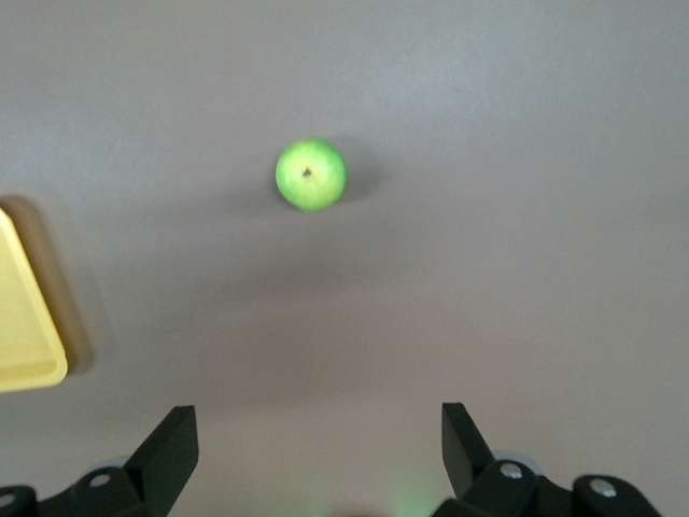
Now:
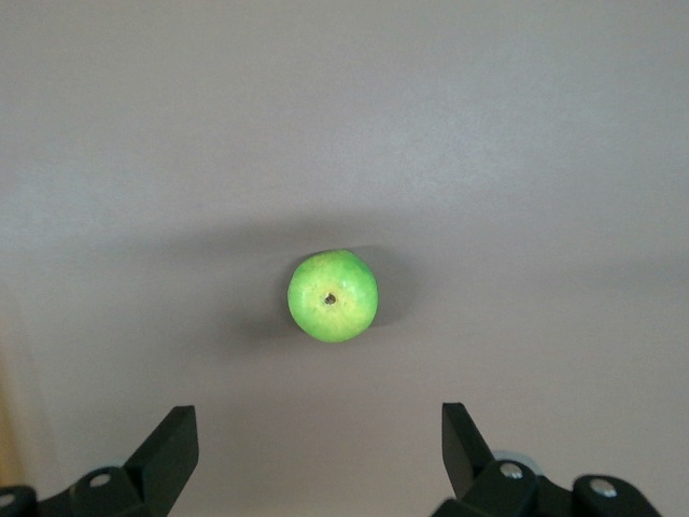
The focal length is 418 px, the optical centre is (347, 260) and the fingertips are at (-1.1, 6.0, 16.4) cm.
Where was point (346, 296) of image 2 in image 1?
[318, 169]
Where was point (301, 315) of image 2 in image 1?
[285, 186]
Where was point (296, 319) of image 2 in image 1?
[282, 190]
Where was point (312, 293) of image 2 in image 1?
[293, 168]
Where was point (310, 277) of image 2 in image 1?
[291, 156]
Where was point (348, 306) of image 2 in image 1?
[321, 177]
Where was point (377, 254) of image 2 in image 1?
[346, 141]
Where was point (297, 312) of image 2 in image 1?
[282, 185]
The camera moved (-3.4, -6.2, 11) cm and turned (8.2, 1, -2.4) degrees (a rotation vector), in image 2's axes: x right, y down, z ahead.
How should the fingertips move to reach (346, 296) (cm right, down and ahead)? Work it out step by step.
Match in image 1: (318, 169)
Lens distortion: small
With the camera's turn undone = (318, 169) rotated by (-8.2, -1, 2.4) degrees = (314, 229)
Parallax in y = 229 - 296 = -67 px
Pixels from centre = 229 - 260 = -31 px
Depth = (focal length · move down - pixels from centre · move ahead) / parallax = (418 · (-6.2) - (-31) · 11) / (-67) = (-2591.6 - (-341)) / (-67) = -2250.6 / (-67) = 33.6 cm
Right of the camera = (x - centre x) · depth / focal length = (346 - 347) · 33.6 / 418 = -0.1 cm
Down from the camera = (y - centre y) · depth / focal length = (296 - 260) · 33.6 / 418 = 2.9 cm
From the fingertips = (right, down, depth) - fingertips = (-0.1, 2.9, 33.6) - (-1.1, 6.0, 16.4) = (1.0, -3.1, 17.2) cm
If I closed now, would that point be between the fingertips? no
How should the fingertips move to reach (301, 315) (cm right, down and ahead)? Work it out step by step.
Match in image 1: (285, 186)
Lens distortion: small
With the camera's turn undone = (285, 186) rotated by (-8.2, -1, 2.4) degrees = (280, 244)
Parallax in y = 244 - 315 = -71 px
Pixels from centre = 244 - 260 = -16 px
Depth = (focal length · move down - pixels from centre · move ahead) / parallax = (418 · (-6.2) - (-16) · 11) / (-71) = (-2591.6 - (-176)) / (-71) = -2415.6 / (-71) = 34.0 cm
Right of the camera = (x - centre x) · depth / focal length = (301 - 347) · 34.0 / 418 = -3.7 cm
Down from the camera = (y - centre y) · depth / focal length = (315 - 260) · 34.0 / 418 = 4.5 cm
From the fingertips = (right, down, depth) - fingertips = (-3.7, 4.5, 34.0) - (-1.1, 6.0, 16.4) = (-2.6, -1.5, 17.6) cm
If I closed now, would that point be between the fingertips? no
